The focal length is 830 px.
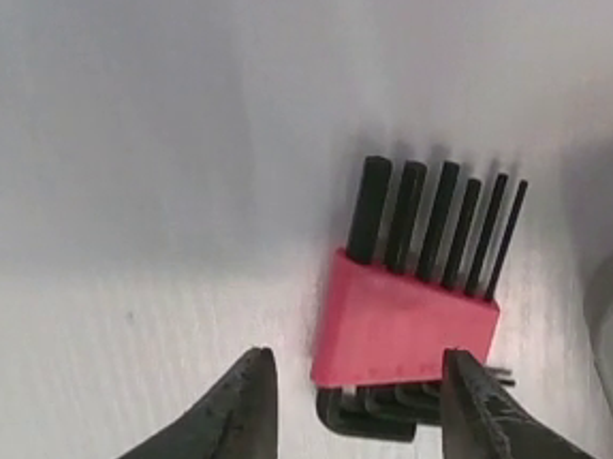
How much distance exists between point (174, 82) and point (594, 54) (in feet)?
0.251

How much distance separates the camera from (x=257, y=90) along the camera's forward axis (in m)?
0.154

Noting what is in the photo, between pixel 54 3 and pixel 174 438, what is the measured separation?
0.279 ft

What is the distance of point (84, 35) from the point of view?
0.496 ft

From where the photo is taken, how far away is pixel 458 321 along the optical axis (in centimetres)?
16.3

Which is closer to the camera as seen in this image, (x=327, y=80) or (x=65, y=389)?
(x=327, y=80)

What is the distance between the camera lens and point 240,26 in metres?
0.150

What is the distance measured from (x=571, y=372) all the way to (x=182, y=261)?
8.5cm

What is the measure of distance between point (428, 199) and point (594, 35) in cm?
4.3

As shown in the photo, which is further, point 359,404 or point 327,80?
point 359,404

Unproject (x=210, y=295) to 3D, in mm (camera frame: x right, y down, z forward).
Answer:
(-19, 13, 169)

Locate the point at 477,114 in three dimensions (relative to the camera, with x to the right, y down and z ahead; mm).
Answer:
(32, -21, 154)

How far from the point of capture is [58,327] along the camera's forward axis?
0.172 m

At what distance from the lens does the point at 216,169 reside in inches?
6.27

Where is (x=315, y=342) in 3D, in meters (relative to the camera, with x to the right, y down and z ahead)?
(0.002, 0.023, 0.170)

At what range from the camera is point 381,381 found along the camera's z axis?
16.7cm

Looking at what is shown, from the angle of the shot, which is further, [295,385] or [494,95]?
[295,385]

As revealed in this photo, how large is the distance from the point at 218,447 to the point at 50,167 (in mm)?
81

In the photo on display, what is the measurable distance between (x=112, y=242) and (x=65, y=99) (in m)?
0.029

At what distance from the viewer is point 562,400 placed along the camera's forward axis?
0.575ft

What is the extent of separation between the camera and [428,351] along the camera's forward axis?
0.165 metres
